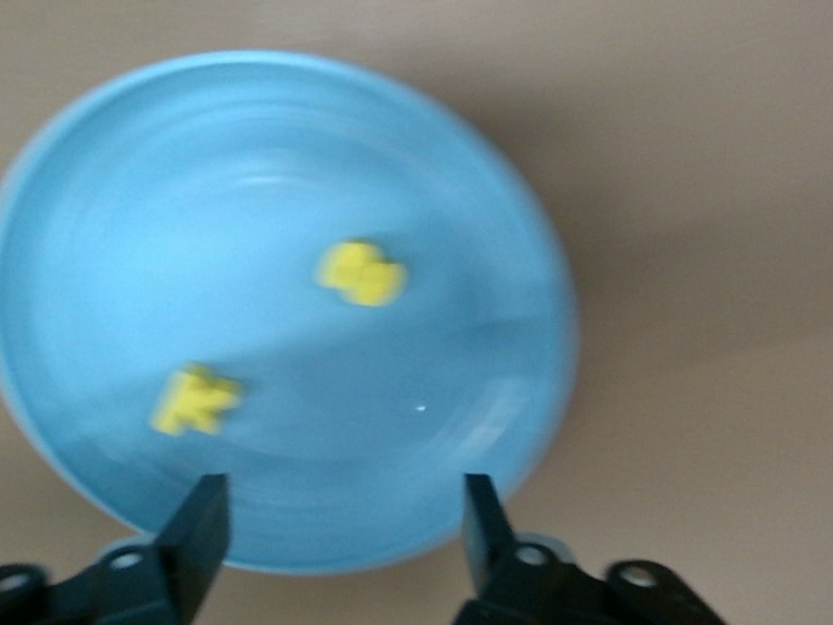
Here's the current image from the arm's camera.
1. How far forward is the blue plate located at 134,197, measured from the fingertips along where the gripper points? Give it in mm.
25 mm
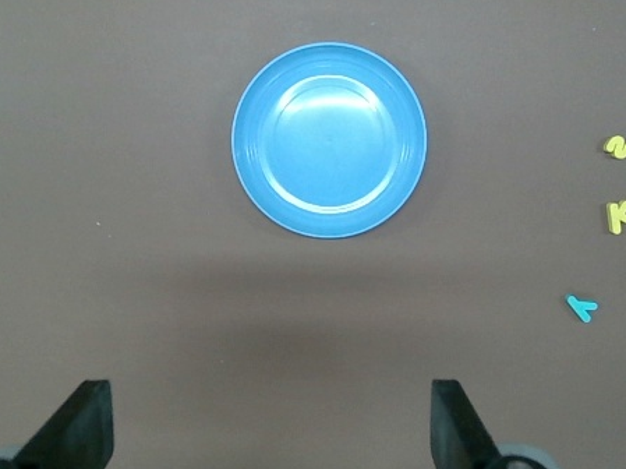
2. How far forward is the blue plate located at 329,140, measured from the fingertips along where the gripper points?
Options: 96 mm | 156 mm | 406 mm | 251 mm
406 mm
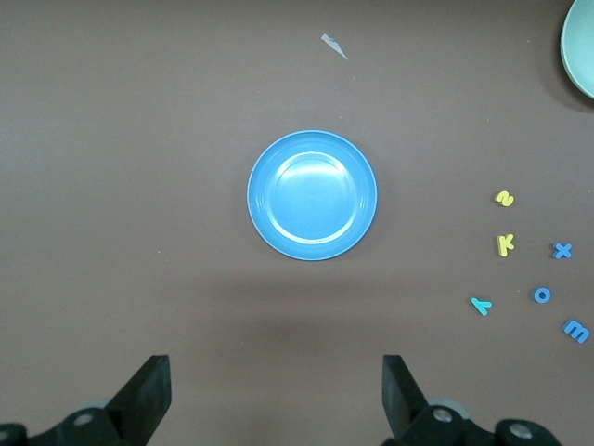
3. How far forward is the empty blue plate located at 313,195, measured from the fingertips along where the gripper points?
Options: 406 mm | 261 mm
406 mm
